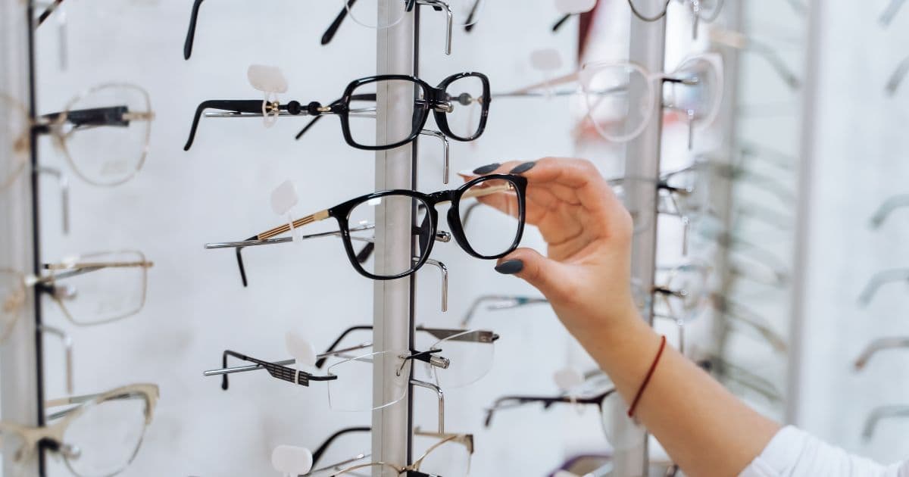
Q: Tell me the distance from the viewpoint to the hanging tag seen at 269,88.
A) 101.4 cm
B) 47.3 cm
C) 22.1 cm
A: B
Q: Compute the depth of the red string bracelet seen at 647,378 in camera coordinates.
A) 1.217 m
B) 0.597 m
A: B
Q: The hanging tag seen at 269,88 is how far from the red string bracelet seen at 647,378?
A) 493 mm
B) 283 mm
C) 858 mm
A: B
